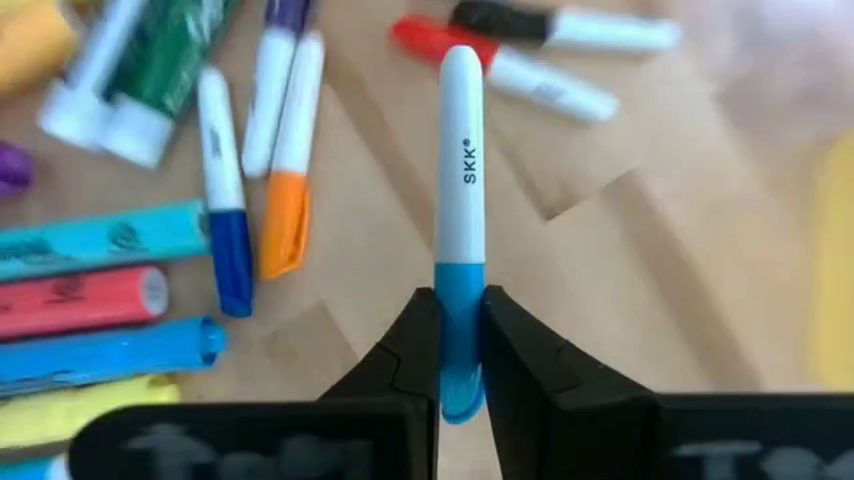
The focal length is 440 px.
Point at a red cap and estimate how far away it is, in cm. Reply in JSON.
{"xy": [424, 35], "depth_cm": 16.0}
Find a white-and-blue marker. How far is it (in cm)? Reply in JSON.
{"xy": [461, 220], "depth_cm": 9.9}
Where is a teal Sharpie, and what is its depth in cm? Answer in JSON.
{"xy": [155, 234], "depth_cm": 13.9}
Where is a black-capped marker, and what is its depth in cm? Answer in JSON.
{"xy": [565, 27], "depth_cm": 16.3}
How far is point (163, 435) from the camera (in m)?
0.04
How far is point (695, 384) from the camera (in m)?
0.17
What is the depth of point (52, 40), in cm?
13.9
